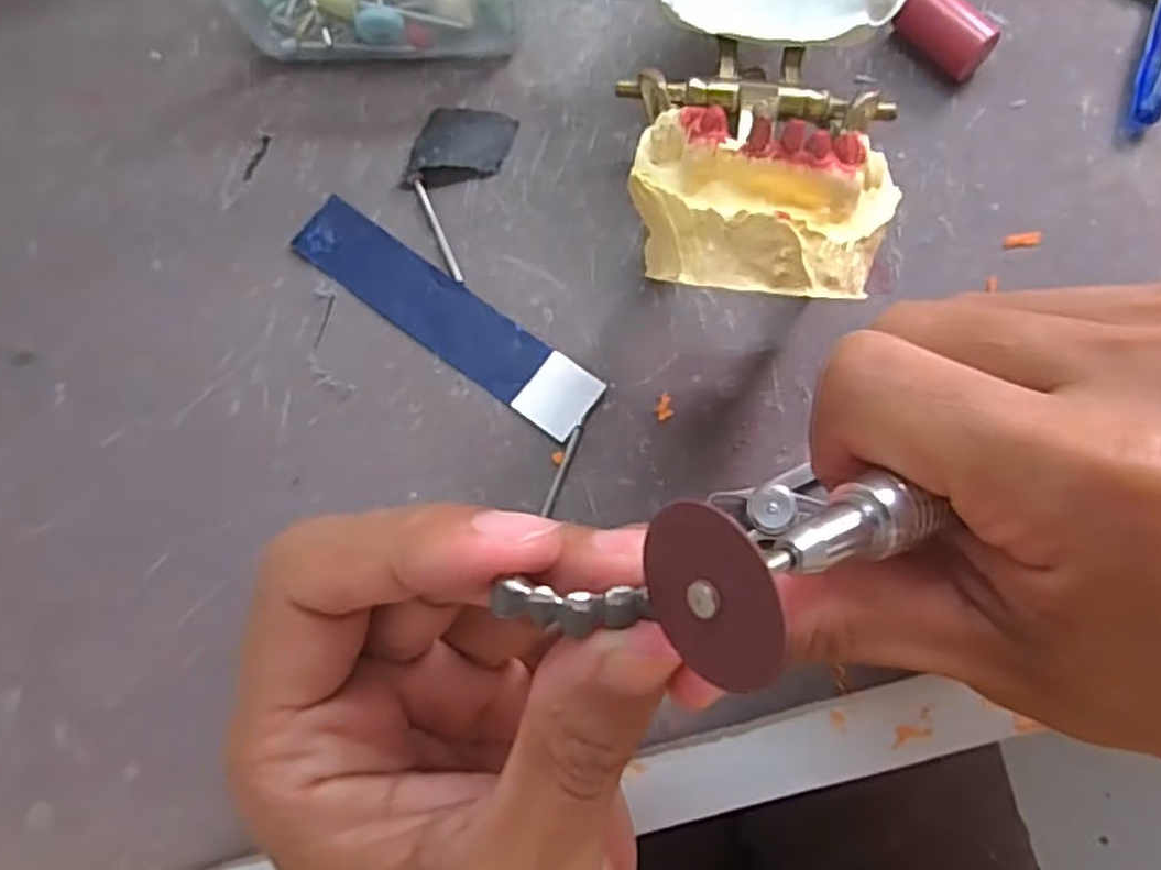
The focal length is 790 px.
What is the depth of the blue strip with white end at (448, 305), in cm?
23.0
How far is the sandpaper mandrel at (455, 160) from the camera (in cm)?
24.0
